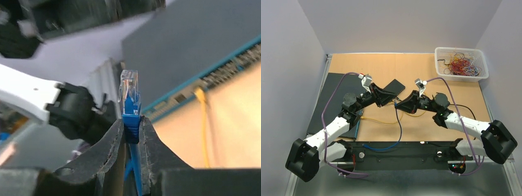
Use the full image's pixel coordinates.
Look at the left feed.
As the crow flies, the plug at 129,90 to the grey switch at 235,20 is 0.352 m.
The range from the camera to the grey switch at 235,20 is 0.411 m.
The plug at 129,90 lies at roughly 0.136 m from the camera.
